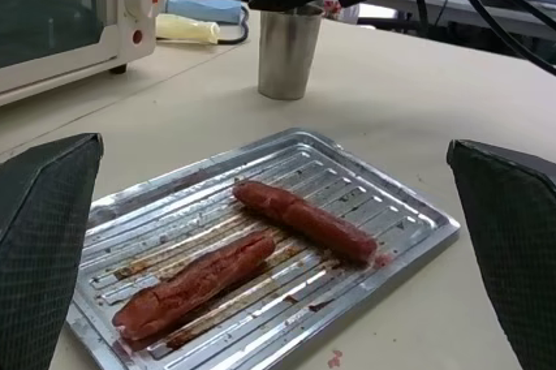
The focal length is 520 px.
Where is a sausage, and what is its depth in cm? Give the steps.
Position in the image: (158, 306)
Opposite edges: (185, 268), (205, 302)
Apparent span = sqrt((205 - 185)**2 + (302 - 268)**2) = 39 px
True span ~ 1.8 cm
Distance from the camera = focal length * true span / apparent span = 520 * 1.8 / 39 = 24.0 cm
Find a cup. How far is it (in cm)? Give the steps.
Position in the image: (288, 33)
Opposite edges: (286, 100), (291, 11)
Apparent span = sqrt((291 - 286)**2 + (100 - 11)**2) = 89 px
True span ~ 8.6 cm
Distance from the camera = focal length * true span / apparent span = 520 * 8.6 / 89 = 50.2 cm
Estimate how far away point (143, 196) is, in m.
0.31
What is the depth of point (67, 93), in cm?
46.9
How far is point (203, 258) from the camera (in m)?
0.25
